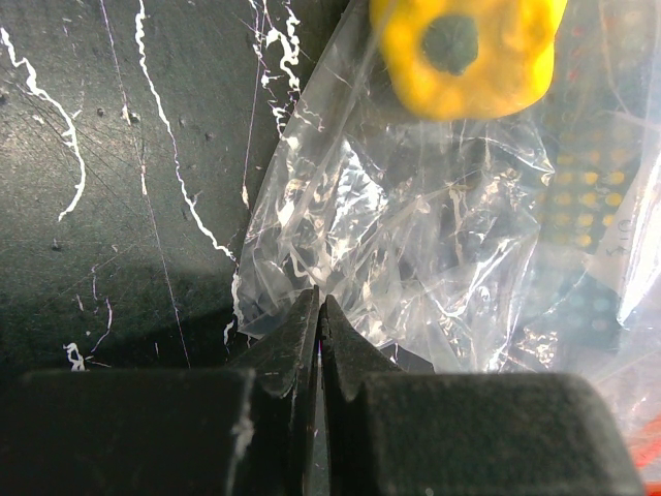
closer: the spot at pixel column 311, row 41 or the spot at pixel column 214, row 264 - The spot at pixel column 214, row 264.
nearer to lens (the spot at pixel column 66, row 131 / the spot at pixel column 377, row 346) - The spot at pixel column 66, row 131.
greater camera distance (the spot at pixel column 282, row 97, the spot at pixel column 352, row 126) - The spot at pixel column 352, row 126.
sensor-to-spot at pixel column 349, row 361 distance - 3.3 inches.
